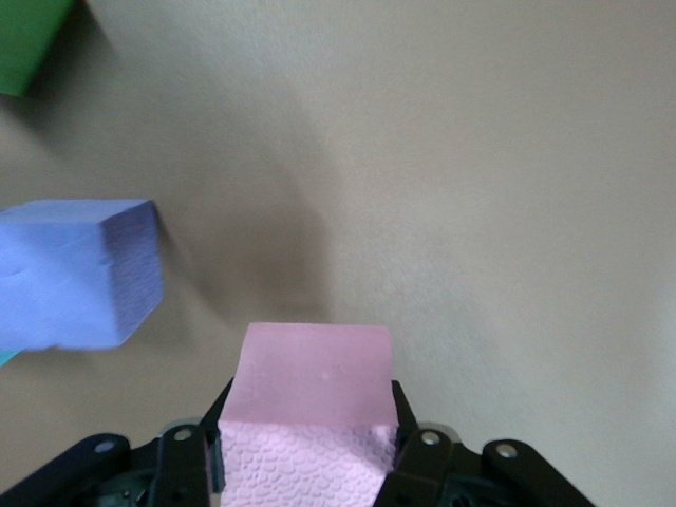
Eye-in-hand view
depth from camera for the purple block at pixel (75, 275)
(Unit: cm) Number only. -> 17.2
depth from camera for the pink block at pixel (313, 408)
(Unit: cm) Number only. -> 13.4
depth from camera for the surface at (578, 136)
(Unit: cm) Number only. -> 23.1
